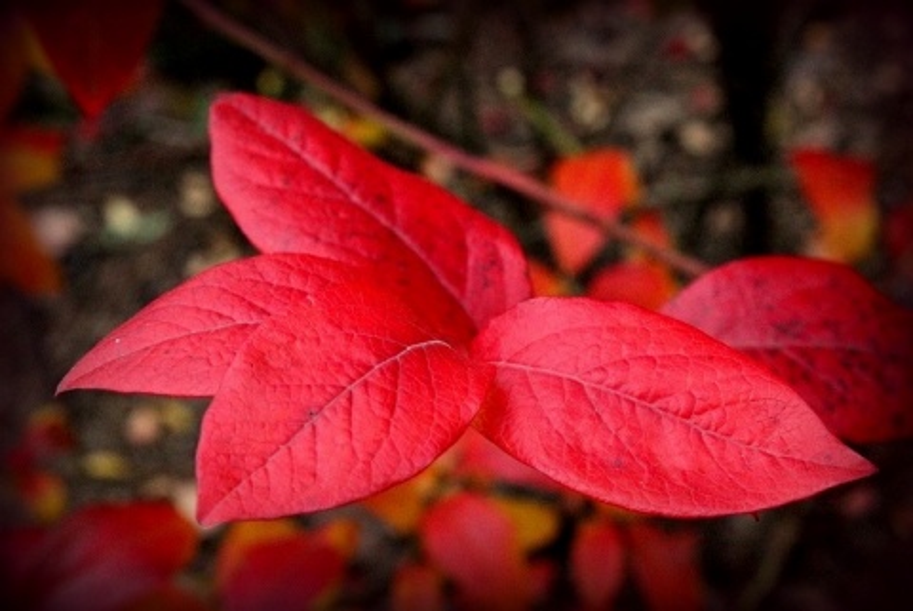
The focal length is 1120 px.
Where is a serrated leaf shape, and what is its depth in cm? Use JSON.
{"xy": [651, 412], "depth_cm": 13.6}
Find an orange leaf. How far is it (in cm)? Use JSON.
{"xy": [594, 197], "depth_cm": 27.9}
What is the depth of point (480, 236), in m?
0.158
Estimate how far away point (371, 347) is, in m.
0.135
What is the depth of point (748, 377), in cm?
13.5
